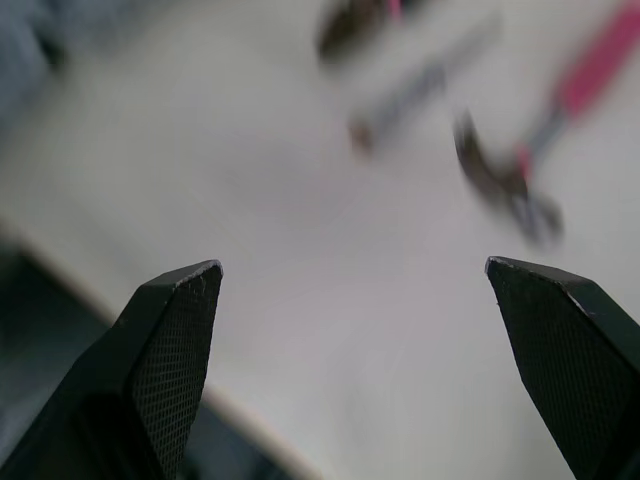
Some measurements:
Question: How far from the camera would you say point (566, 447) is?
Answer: Looks like 7.1cm.

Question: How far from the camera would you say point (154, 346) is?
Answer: Looks like 6.3cm.

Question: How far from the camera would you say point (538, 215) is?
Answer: Looks like 20.7cm.

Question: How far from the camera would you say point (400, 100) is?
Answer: Looks like 22.1cm.

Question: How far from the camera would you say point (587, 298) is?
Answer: Looks like 6.9cm.

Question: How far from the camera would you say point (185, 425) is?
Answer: Looks like 7.3cm.

